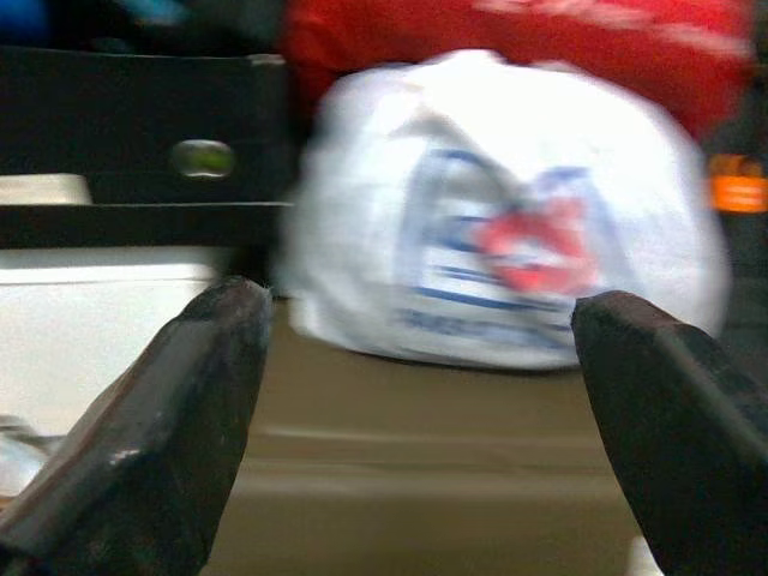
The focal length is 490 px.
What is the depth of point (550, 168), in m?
0.289
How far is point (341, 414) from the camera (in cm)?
28.4
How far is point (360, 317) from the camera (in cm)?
32.8
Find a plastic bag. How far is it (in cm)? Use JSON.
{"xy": [481, 192], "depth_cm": 29.8}
